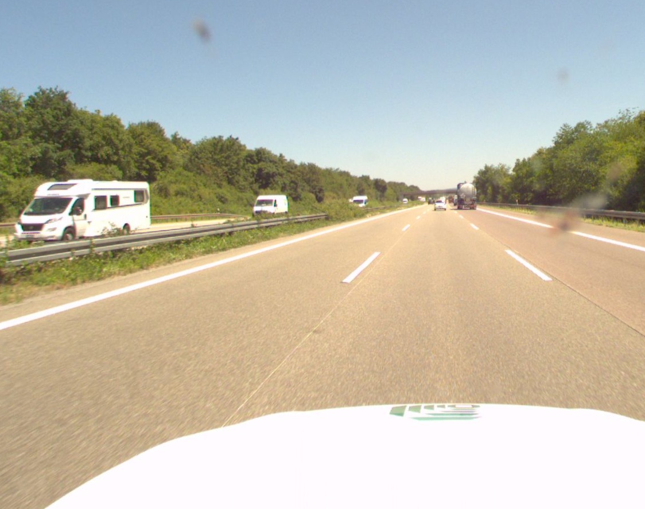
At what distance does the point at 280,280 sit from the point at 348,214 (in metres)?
33.6

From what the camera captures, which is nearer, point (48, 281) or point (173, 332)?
point (173, 332)

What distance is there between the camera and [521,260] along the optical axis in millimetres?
12930

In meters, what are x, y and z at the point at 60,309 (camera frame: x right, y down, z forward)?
(-3.75, 0.74, 9.33)

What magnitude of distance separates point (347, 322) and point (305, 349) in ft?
4.56

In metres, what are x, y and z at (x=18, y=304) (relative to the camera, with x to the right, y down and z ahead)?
(-4.73, 0.71, 10.24)

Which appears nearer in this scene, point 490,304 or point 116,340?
point 116,340

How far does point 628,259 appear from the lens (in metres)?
12.1

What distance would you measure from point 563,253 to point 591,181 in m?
39.8

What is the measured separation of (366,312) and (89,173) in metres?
53.1

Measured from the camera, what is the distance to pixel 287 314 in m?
7.80

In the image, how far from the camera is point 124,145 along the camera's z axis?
2557 inches

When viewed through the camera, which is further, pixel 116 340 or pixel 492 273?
pixel 492 273

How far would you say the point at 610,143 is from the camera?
1718 inches

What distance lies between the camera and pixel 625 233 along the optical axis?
20.6 meters

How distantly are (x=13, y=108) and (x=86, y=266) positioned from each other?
52223 millimetres

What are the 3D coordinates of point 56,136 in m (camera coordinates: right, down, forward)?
(-25.60, -11.91, 60.59)

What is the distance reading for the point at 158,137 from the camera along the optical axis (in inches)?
3206

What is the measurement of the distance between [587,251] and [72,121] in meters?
58.7

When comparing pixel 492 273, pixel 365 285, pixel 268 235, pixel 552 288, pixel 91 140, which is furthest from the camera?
pixel 91 140

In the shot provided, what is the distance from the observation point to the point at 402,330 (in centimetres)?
655

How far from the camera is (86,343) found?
6.93m

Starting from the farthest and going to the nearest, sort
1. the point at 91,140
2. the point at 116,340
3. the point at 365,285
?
the point at 91,140 > the point at 365,285 > the point at 116,340
